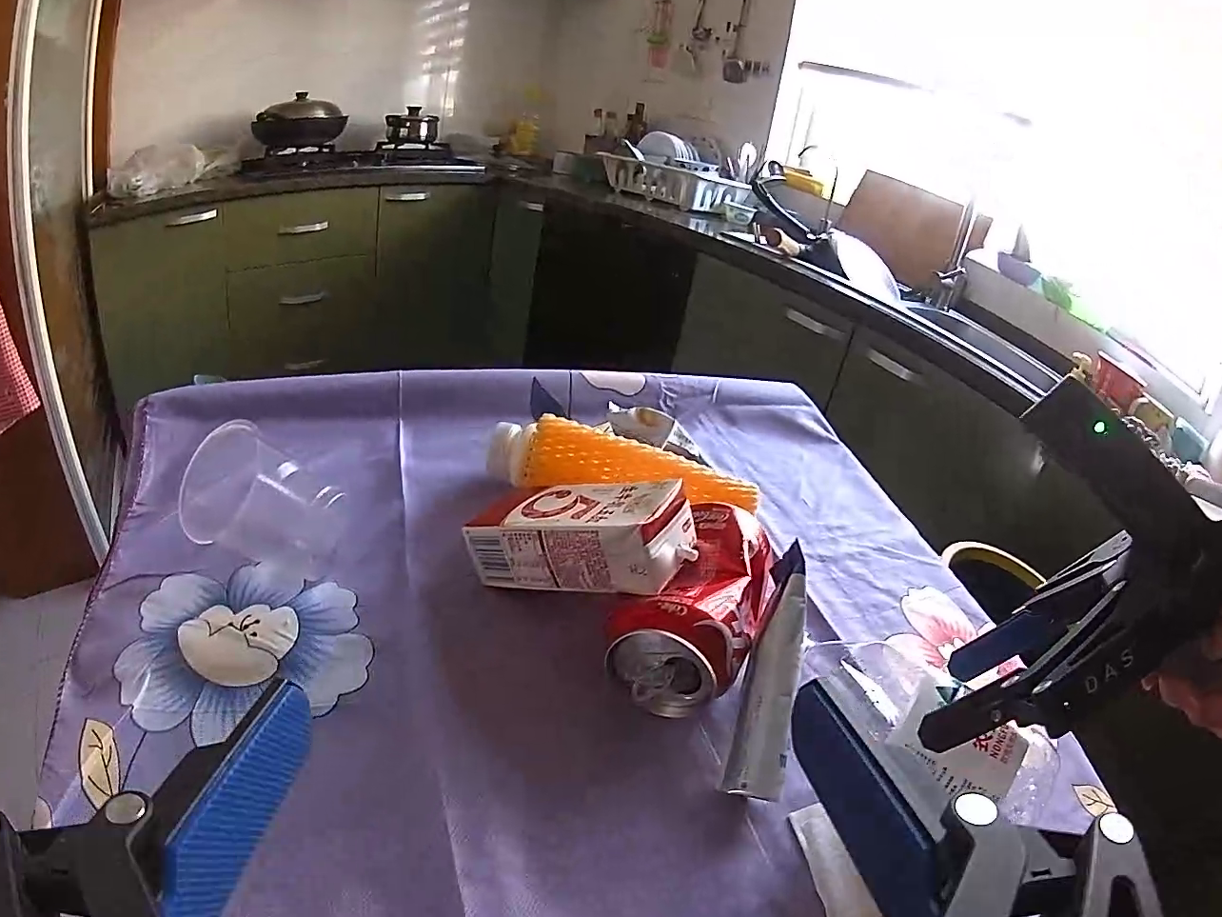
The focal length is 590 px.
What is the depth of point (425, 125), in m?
1.612
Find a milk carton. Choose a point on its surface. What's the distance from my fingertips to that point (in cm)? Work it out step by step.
Where the fingertips would meet: pixel (549, 677), depth ≈ 13.1 cm
Milk carton: pixel (584, 539), depth ≈ 26.8 cm
Forward = object depth - fingertip depth = 26.8 - 13.1 = 13.7 cm
Right of the fingertips ≈ 1.6 cm
Down from the fingertips ≈ -2.8 cm
Straight-line distance = sqrt(forward^2 + right^2 + down^2) = sqrt(13.7^2 + 1.6^2 + (-2.8)^2) = 14.1 cm
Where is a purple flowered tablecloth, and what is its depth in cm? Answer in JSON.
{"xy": [518, 758], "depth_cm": 24.6}
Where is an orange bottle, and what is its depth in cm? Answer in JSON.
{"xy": [613, 463], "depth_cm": 33.8}
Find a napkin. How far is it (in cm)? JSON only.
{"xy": [832, 863], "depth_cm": 21.3}
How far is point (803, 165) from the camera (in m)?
1.353
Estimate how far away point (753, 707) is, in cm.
24.5
